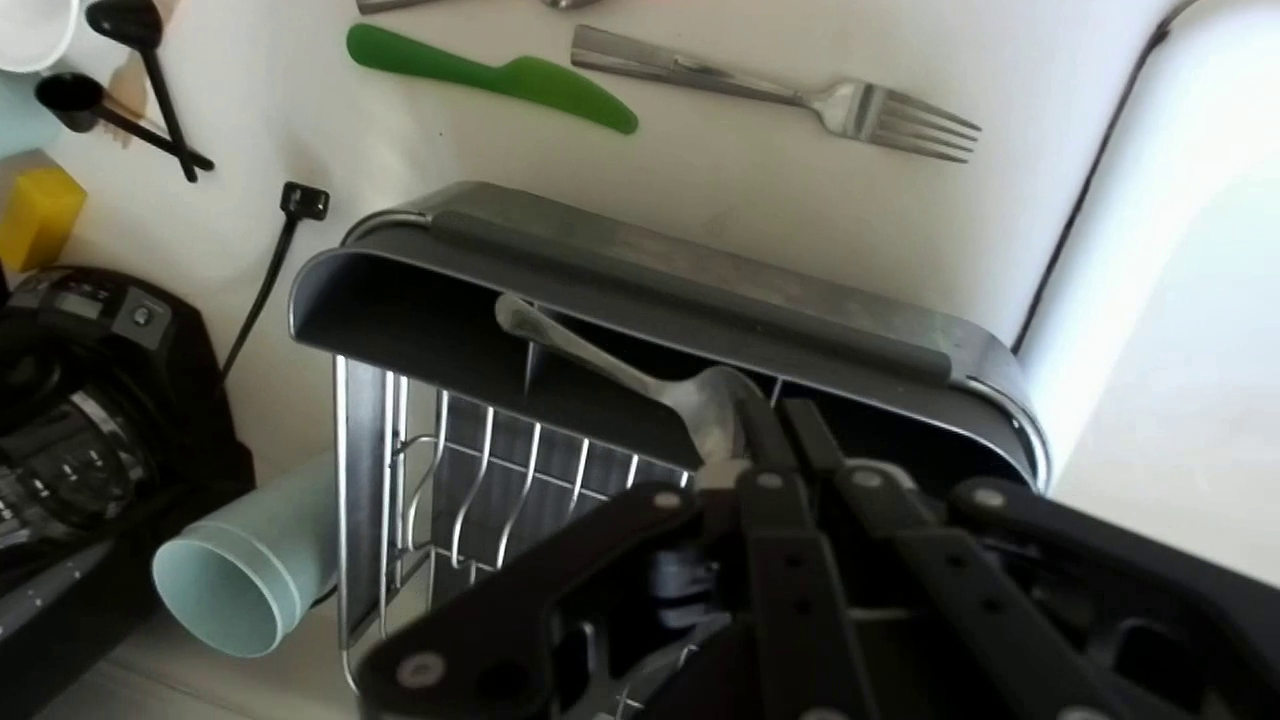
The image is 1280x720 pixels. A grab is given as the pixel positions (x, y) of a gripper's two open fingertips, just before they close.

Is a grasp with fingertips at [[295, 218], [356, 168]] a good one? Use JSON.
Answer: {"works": true}

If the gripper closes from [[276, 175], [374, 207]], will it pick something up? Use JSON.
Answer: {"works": true}

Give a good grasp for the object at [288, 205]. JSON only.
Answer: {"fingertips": [[308, 157], [340, 231]]}

